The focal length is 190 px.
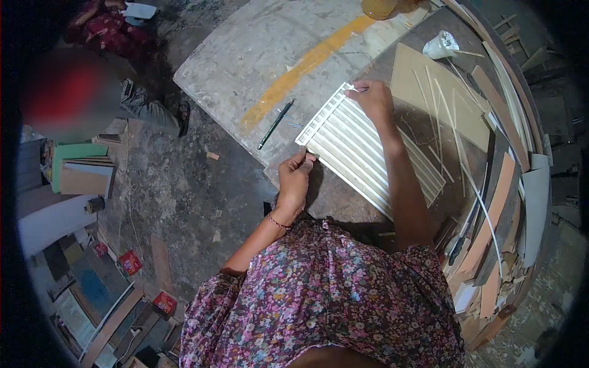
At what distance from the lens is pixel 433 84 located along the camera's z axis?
0.328 m

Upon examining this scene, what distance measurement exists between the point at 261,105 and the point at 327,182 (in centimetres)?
24.2

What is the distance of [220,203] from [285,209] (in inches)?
48.29

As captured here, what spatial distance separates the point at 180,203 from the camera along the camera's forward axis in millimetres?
1373

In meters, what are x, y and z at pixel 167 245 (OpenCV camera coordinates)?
(-1.410, 0.568, 1.492)

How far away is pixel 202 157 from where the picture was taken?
1.291 metres

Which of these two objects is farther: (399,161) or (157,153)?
(157,153)

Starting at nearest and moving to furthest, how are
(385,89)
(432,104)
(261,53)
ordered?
(385,89)
(432,104)
(261,53)

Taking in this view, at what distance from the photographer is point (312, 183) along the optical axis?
38.6 centimetres

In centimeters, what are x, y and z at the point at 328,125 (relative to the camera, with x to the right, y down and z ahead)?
(4.7, -13.0, 36.3)

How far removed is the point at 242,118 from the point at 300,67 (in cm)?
19.2

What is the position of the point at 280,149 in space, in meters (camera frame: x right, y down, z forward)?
(-0.058, -0.095, 0.434)

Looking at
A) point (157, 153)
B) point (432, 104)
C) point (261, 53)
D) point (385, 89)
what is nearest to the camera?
point (385, 89)

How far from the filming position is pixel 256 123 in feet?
1.379

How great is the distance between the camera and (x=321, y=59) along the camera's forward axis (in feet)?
1.274

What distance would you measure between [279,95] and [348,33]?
10.62 inches

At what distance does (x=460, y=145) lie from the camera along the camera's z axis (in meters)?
0.357

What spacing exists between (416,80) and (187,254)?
1.985m

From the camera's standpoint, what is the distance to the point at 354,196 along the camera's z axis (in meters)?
0.393

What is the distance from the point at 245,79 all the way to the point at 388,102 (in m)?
0.343

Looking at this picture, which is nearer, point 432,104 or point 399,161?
point 399,161

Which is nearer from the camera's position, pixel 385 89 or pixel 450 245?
pixel 385 89

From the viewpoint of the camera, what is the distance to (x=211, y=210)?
1355 mm
